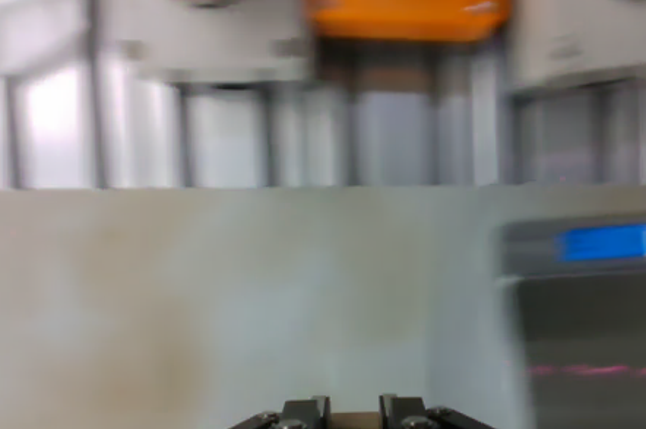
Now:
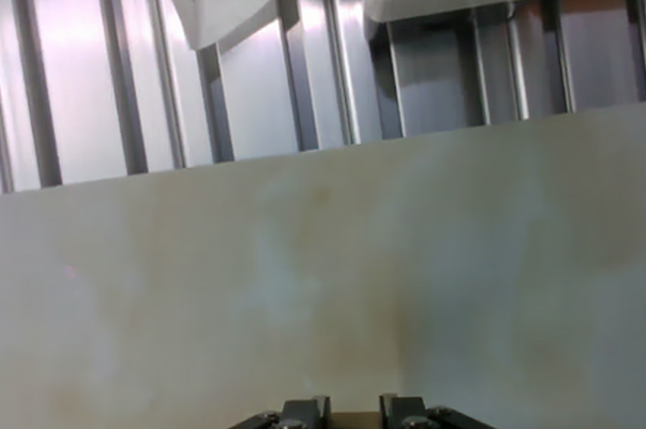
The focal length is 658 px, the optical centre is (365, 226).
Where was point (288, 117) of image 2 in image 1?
[86, 158]
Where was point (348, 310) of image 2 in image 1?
[125, 353]
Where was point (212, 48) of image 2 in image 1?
[18, 81]
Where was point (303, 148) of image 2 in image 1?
[98, 190]
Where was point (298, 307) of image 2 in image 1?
[77, 344]
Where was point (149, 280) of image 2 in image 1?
out of view
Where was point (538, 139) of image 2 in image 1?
[329, 210]
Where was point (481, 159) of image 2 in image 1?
[272, 223]
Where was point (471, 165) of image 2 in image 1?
[261, 227]
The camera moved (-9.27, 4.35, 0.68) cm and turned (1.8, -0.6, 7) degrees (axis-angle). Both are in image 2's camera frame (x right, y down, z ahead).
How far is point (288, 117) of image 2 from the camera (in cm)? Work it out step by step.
In image 1: (86, 158)
Lens distortion: small
Corrected for the turn = (86, 158) rotated by (-1.8, 0.6, -7) degrees = (90, 213)
Disparity in x = 90 - 288 = -198 px
Pixels from centre = 90 - 365 = -275 px
Depth = (focal length * move right - pixels from centre * move ahead) / disparity = (658 * (-9.27) - (-275) * 0.68) / (-198) = (-6099.66 - (-187)) / (-198) = -5912.66 / (-198) = 29.9 cm
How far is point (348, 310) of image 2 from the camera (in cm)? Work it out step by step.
In image 1: (125, 353)
Lens distortion: small
Corrected for the turn = (125, 353) rotated by (-1.8, 0.6, -7) degrees = (150, 402)
Disparity in x = 150 - 348 = -198 px
Pixels from centre = 150 - 365 = -215 px
Depth = (focal length * move right - pixels from centre * move ahead) / disparity = (658 * (-9.27) - (-215) * 0.68) / (-198) = (-6099.66 - (-146.2)) / (-198) = -5953.46 / (-198) = 30.1 cm
